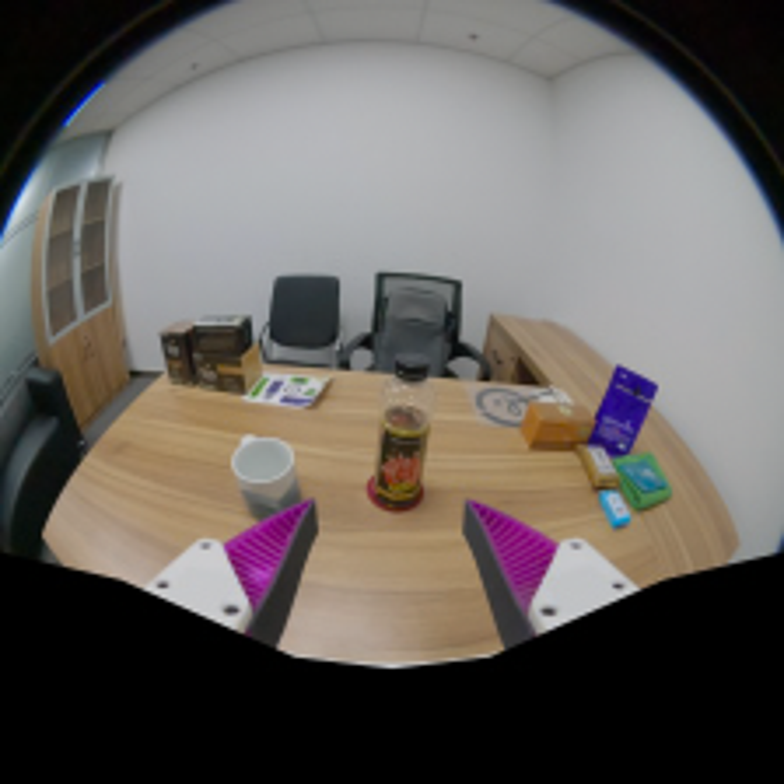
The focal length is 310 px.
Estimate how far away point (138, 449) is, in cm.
44.3
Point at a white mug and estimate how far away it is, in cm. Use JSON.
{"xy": [264, 470], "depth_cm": 42.8}
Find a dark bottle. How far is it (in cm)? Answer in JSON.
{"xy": [407, 397], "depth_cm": 35.8}
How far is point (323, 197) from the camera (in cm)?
145.0
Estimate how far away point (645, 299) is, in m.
0.852
